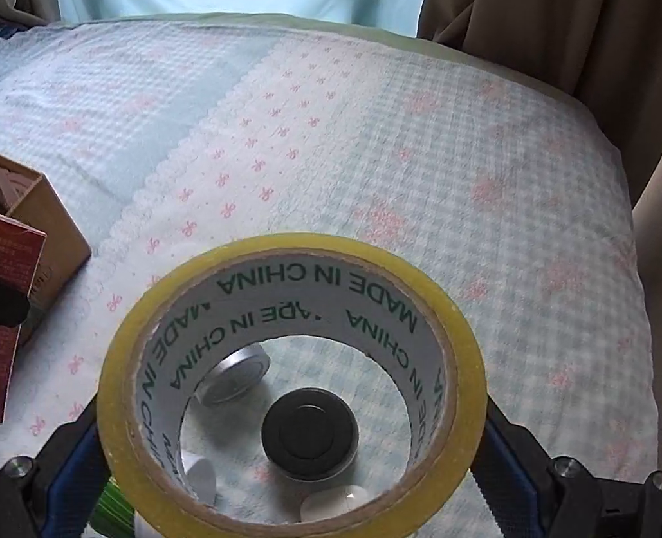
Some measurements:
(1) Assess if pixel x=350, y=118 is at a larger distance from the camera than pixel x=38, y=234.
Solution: yes
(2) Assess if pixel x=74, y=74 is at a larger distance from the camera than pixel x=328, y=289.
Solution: yes
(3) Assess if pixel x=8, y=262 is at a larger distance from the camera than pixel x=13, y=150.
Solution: no
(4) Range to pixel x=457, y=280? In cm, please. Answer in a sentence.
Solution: The distance from the camera to pixel x=457, y=280 is 29.7 centimetres.
